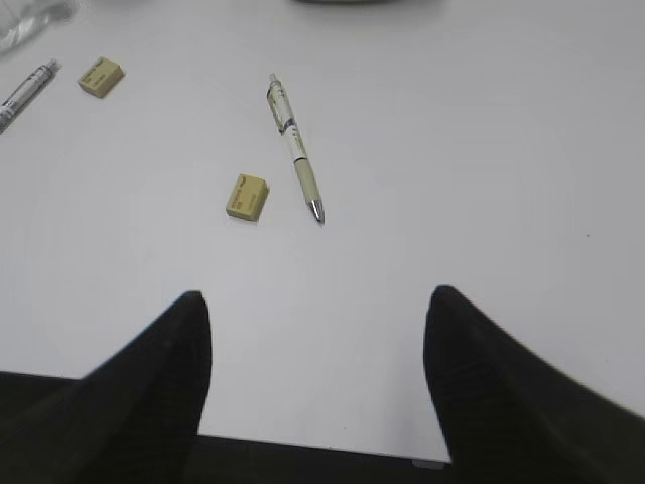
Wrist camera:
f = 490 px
the eraser at (249, 194) width across: 2.4 cm
the eraser at (249, 194) range from camera: 37.0 cm
